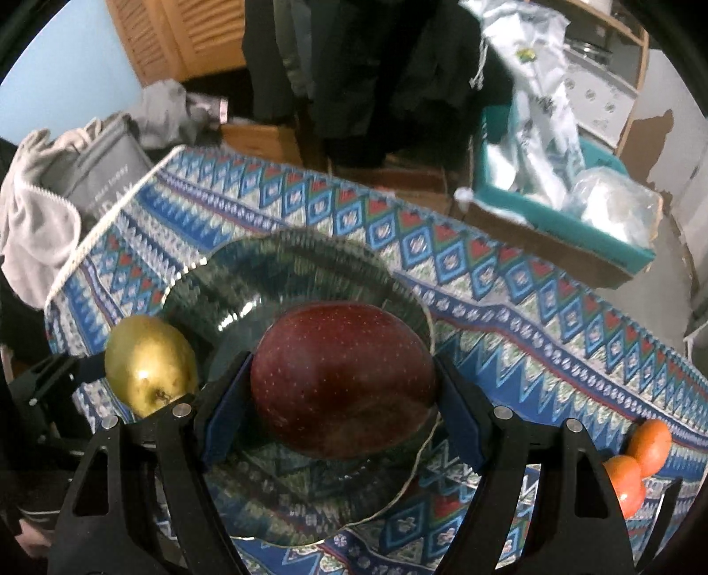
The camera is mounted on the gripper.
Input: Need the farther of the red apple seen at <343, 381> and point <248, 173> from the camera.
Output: Point <248, 173> is further away.
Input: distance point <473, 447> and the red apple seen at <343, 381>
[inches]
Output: They're about 1.8 in apart.
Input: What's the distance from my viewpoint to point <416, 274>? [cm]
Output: The depth is 23.9 cm.
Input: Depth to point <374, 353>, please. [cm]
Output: I'd estimate 8.3 cm.
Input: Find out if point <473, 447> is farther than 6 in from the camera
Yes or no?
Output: No.
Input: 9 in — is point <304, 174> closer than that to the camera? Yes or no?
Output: No.
